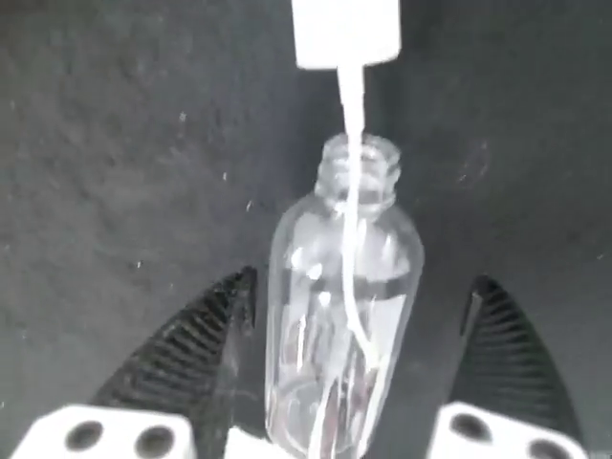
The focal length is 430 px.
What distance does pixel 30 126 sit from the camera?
133 mm

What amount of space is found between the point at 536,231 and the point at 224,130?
102mm

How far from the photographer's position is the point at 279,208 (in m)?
0.142

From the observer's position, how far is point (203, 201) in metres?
0.144

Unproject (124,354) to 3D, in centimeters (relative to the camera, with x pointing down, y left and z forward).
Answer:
(5.7, 7.7, 19.3)

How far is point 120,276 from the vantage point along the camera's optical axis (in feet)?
0.547

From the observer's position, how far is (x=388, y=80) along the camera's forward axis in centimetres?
11.5

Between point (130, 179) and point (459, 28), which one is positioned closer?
point (459, 28)

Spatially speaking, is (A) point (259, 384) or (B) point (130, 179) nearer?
(B) point (130, 179)

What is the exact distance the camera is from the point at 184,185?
0.462ft

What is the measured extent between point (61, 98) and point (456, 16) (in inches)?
4.32

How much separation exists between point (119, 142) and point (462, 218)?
10.9 cm

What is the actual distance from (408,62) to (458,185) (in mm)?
40

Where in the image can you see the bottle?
[344, 287]

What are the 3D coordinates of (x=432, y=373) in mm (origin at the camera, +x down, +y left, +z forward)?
(61, -54, 180)

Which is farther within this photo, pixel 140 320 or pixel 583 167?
pixel 140 320

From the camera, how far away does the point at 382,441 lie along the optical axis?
0.211 m

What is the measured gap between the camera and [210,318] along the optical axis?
10.8 cm
